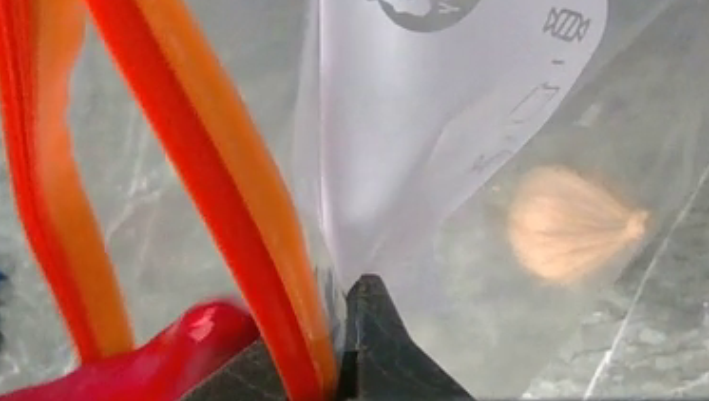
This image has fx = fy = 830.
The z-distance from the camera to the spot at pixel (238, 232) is 3.4 inches.
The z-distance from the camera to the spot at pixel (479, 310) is 14.9 inches.
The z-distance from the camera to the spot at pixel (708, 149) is 12.9 inches.
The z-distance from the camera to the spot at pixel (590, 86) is 13.9 inches.
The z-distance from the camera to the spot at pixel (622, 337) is 13.7 inches.
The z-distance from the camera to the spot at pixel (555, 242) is 14.2 inches.
